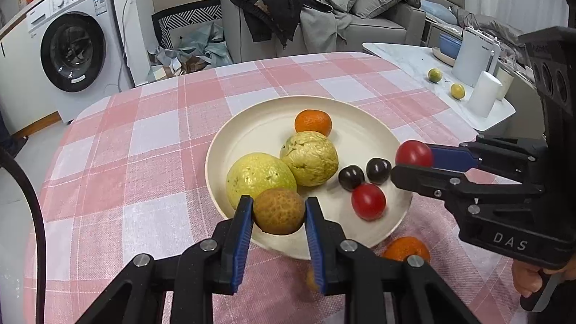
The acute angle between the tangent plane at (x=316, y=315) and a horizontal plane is 0°.
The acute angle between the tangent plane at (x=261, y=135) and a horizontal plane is 9°.
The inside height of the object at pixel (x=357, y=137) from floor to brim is 2.3 centimetres.
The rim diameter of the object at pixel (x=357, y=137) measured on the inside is 18.4 centimetres.
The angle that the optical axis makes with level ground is 49°.
